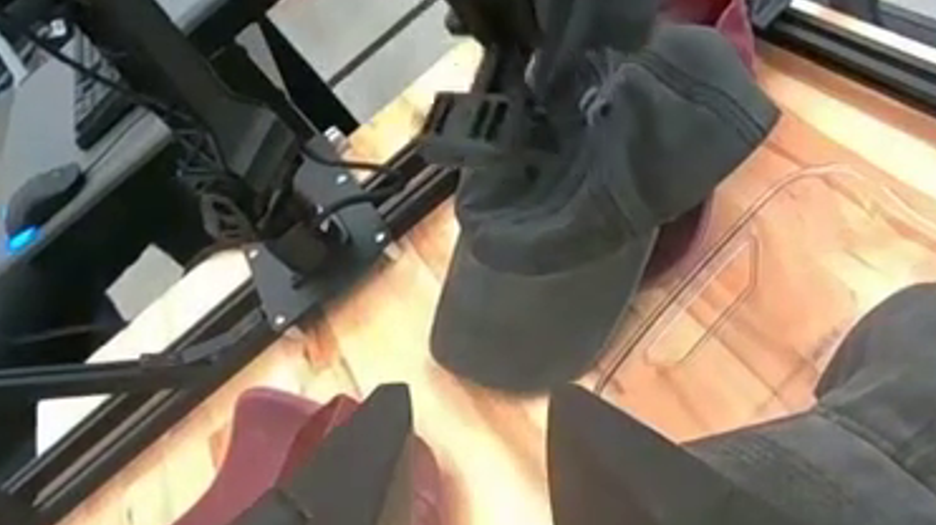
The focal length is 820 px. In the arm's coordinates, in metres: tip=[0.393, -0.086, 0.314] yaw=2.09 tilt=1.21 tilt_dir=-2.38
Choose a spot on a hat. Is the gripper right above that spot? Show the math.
Hat: pixel (674, 114)
Going straight down, the gripper lands: below the picture
Offset right in the picture: about 0.024 m
Offset up in the picture: about 0.314 m
Picture right, in the arm's axes = (cos(yaw), sin(yaw)) = (cos(2.09), sin(2.09)) = (-0.496, 0.868)
Picture up, in the arm's axes = (-sin(yaw), cos(yaw)) = (-0.868, -0.496)
Move = offset right * picture right + offset up * picture up = 0.024 * (-0.496, 0.868) + 0.314 * (-0.868, -0.496) = (-0.284, -0.135) m
New position = tip + move = (0.393, -0.086) + (-0.284, -0.135) = (0.109, -0.221) m
Distance to move = sqrt((-0.284)^2 + (-0.135)^2) = 0.314 m
Lined up (within 0.02 m)? 0.314 >= 0.02, so no
